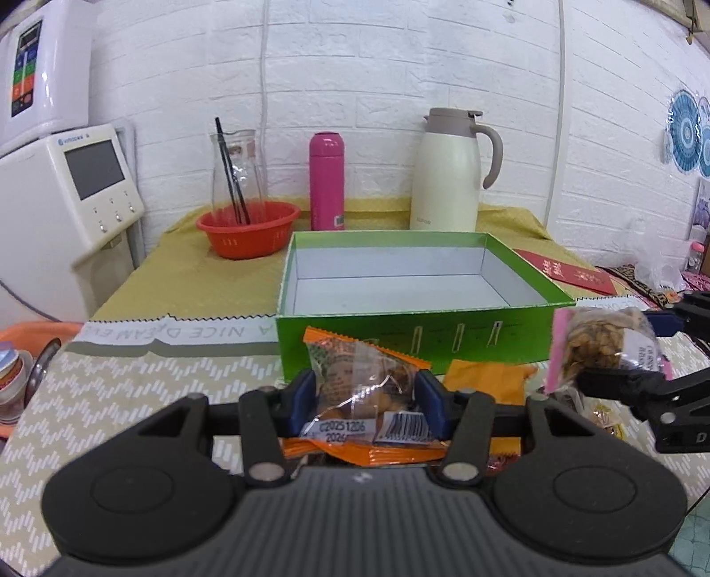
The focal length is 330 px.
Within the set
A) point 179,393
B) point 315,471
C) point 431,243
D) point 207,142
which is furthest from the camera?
point 207,142

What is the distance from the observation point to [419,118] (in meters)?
0.59

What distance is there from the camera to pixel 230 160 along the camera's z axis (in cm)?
46.2

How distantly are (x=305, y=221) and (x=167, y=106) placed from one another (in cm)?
39.2

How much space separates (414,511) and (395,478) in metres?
0.01

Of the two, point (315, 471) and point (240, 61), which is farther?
point (240, 61)

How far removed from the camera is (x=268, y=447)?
0.07 meters

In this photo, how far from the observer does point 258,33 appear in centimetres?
46.4

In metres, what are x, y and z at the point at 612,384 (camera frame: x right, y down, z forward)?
(0.129, 0.047, 0.134)

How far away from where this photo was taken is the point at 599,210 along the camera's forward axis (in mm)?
742

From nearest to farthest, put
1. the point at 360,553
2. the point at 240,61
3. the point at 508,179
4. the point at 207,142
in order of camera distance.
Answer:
the point at 360,553 → the point at 240,61 → the point at 207,142 → the point at 508,179

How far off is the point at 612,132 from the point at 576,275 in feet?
1.71

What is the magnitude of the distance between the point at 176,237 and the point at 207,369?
0.44 meters

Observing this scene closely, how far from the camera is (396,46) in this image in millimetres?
516

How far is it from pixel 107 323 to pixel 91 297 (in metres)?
0.22

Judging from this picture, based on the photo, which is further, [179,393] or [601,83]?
[601,83]

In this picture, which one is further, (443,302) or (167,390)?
(443,302)

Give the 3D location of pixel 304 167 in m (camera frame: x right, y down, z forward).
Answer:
(-0.122, -0.253, 0.615)

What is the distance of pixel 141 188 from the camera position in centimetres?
56.7

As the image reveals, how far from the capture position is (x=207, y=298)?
39.8cm

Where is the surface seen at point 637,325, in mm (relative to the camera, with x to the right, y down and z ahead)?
(160, 18, 146)

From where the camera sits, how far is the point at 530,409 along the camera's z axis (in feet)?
0.28

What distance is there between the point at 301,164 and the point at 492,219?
427mm
